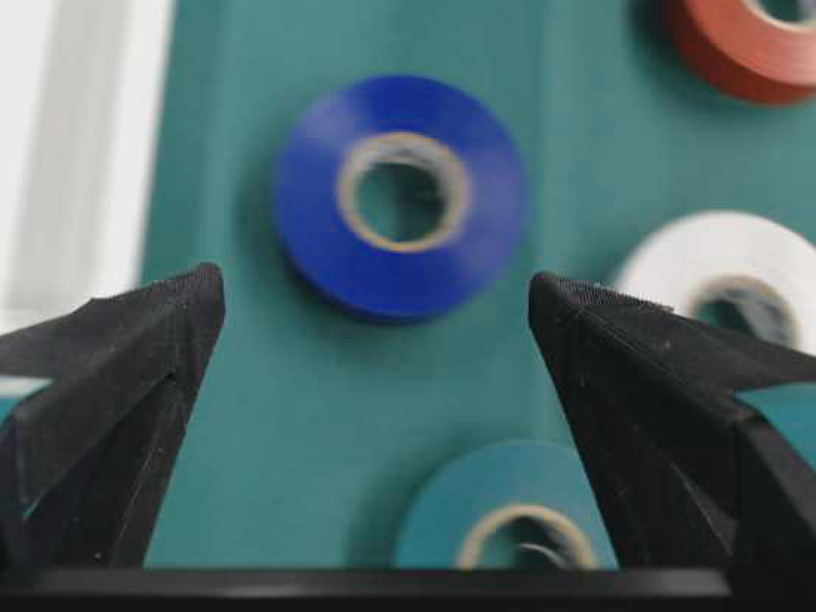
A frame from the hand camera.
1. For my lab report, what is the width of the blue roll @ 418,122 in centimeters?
~7.4 cm
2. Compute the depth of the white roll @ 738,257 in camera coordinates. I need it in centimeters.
~28.1 cm
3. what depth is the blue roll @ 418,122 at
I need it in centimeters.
~28.1 cm
